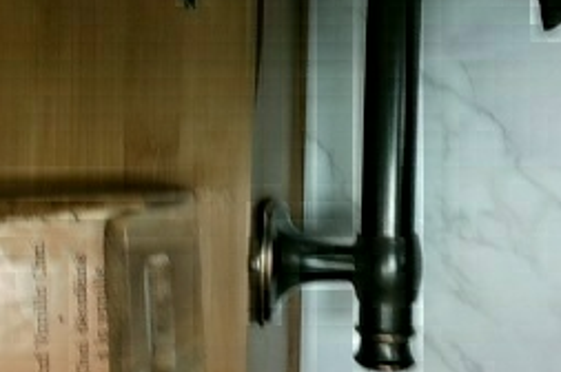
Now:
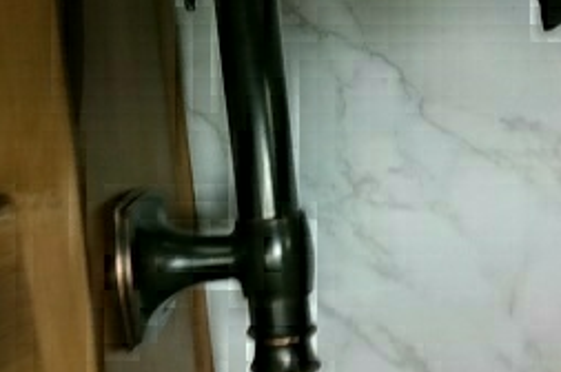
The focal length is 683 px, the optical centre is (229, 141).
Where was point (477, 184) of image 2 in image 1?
[558, 234]
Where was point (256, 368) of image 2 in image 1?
[359, 357]
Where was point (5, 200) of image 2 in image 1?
[193, 192]
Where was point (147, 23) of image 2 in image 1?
[293, 58]
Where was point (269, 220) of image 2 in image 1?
[388, 237]
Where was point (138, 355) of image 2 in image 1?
[265, 330]
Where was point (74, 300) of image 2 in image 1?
[235, 278]
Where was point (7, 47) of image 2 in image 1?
[210, 72]
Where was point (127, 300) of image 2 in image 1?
[266, 284]
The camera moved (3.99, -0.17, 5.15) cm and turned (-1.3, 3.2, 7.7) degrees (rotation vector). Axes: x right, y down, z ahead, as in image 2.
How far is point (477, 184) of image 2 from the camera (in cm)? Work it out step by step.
In image 1: (558, 234)
Lens distortion: small
With the camera's turn undone = (558, 234) rotated by (1.3, -3.2, -7.7) degrees = (520, 175)
Disparity in x = 520 - 477 = 43 px
Pixels from centre = 520 - 229 = 291 px
Depth = (focal length * move right - pixels from centre * move ahead) / disparity = (683 * 3.99 - 291 * 5.15) / 43 = (2725.17 - 1498.65) / 43 = 1226.52 / 43 = 28.5 cm
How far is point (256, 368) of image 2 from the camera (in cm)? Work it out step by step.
In image 1: (359, 357)
Lens distortion: small
With the camera's turn undone = (359, 357) rotated by (1.3, -3.2, -7.7) degrees = (345, 322)
Disparity in x = 345 - 256 = 89 px
Pixels from centre = 345 - 229 = 116 px
Depth = (focal length * move right - pixels from centre * move ahead) / disparity = (683 * 3.99 - 116 * 5.15) / 89 = (2725.17 - 597.4) / 89 = 2127.77 / 89 = 23.9 cm
